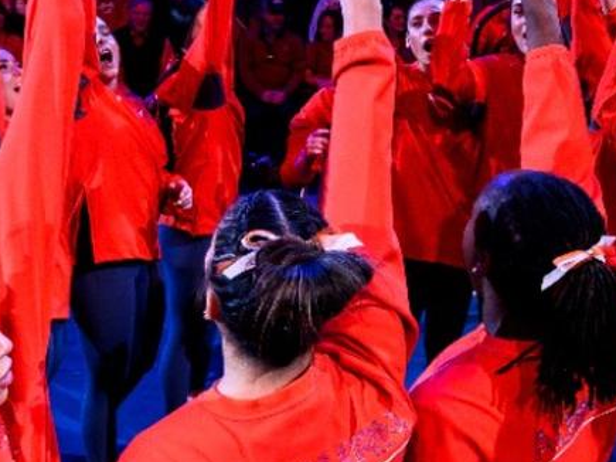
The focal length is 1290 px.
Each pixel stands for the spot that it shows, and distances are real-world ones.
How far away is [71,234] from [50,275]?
2.12 metres

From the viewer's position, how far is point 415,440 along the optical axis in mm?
2108

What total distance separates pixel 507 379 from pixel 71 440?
322cm

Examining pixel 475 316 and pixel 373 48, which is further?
pixel 475 316

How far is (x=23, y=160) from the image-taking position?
206cm

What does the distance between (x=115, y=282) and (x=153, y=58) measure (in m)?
4.69

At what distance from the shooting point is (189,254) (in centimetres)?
481

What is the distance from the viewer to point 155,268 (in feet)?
14.6

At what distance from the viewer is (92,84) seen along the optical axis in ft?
13.7

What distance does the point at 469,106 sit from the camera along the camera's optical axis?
14.7 feet

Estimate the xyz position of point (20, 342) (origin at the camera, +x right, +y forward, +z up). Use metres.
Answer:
(-0.46, 2.06, -0.18)

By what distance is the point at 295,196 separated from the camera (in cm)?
202

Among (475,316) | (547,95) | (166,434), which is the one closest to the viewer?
(166,434)

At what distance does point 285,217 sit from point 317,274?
17 cm

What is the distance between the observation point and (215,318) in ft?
6.14

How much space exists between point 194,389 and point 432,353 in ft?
2.99

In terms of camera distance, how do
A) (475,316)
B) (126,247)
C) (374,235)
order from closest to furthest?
(374,235)
(126,247)
(475,316)

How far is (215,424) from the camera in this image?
1.83 metres

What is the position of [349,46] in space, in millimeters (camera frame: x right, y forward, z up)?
(71, 2254, 321)

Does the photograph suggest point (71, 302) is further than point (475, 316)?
No

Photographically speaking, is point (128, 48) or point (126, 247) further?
point (128, 48)

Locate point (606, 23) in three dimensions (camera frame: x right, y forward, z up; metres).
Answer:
(0.89, 3.89, 0.62)

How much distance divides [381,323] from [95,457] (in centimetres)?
245
